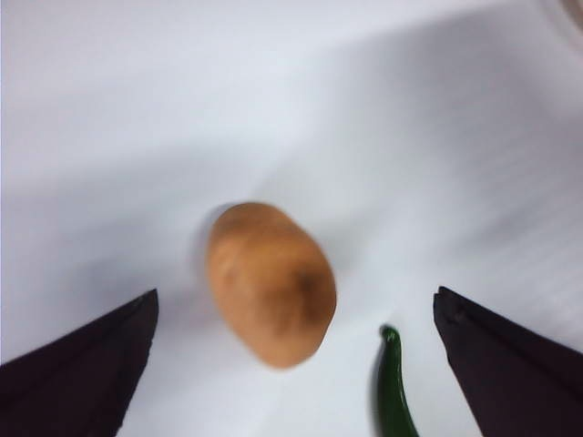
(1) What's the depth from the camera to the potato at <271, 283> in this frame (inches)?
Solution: 8.0 in
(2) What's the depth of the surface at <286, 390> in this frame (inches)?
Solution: 10.1 in
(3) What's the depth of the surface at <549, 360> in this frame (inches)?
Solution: 3.2 in
